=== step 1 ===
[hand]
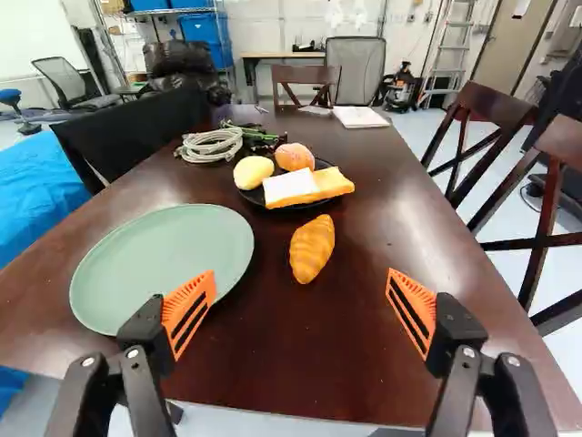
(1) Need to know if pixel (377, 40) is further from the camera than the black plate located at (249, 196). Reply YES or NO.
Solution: YES
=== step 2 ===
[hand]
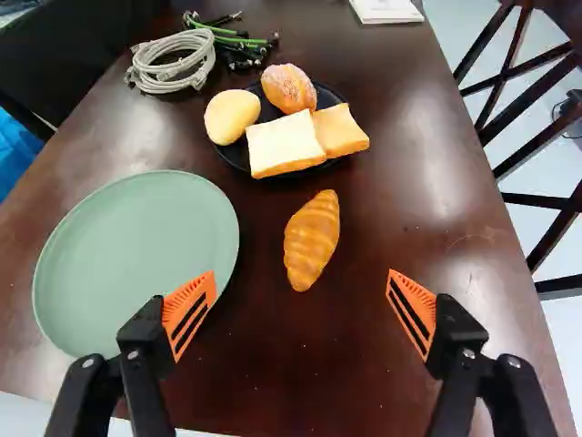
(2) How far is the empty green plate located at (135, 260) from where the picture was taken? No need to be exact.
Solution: 28 centimetres
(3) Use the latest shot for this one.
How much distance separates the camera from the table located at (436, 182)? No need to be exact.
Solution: 34 centimetres
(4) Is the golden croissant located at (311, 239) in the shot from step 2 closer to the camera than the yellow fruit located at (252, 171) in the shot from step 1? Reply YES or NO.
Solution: YES
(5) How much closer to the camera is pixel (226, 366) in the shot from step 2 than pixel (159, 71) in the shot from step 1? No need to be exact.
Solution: 197 centimetres
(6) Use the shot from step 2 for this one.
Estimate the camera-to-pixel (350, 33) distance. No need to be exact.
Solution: 56 centimetres
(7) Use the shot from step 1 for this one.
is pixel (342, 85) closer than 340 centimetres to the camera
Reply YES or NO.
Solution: YES
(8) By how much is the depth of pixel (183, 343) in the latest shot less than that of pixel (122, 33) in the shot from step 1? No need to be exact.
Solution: 240 centimetres
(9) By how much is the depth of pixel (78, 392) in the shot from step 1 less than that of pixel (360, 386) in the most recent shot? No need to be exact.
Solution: 14 centimetres
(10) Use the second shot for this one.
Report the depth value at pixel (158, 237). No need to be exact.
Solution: 30 centimetres
